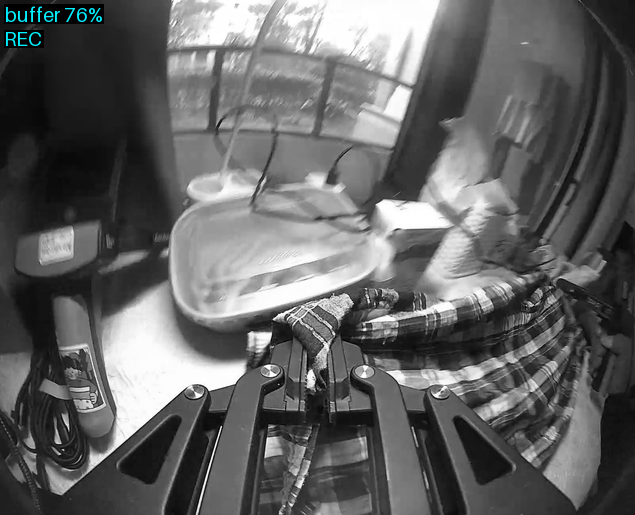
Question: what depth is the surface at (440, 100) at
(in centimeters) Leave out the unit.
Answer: 28.5

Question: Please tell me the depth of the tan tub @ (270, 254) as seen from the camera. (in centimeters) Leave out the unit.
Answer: 19.3

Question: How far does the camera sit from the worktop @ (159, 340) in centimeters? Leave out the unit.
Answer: 16.8

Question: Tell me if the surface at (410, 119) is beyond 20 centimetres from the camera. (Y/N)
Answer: Y

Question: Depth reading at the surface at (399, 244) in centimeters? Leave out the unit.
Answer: 18.8

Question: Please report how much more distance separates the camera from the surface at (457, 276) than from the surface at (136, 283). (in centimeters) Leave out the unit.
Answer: 12.2

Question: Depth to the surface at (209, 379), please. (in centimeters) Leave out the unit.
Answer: 15.8

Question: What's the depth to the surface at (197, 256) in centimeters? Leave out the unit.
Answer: 18.3

